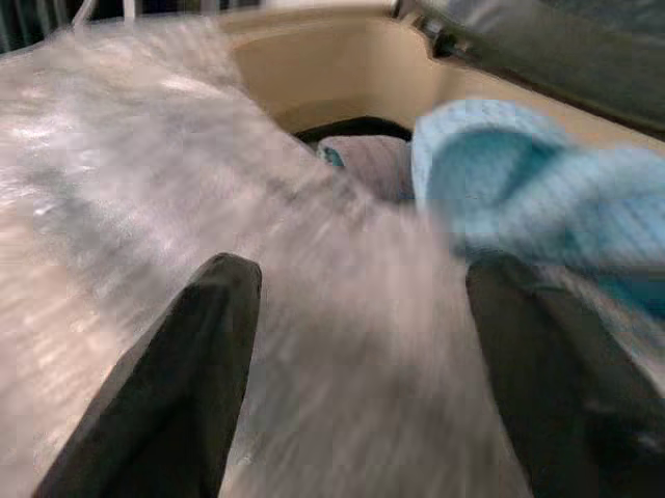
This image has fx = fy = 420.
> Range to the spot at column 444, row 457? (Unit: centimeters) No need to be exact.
8
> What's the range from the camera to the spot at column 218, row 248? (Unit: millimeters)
113
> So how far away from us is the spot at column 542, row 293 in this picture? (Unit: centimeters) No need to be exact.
7
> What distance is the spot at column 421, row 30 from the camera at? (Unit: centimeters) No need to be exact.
46
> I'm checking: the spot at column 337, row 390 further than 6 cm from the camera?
yes
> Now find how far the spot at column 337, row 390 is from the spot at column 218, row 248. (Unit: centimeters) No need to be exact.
5
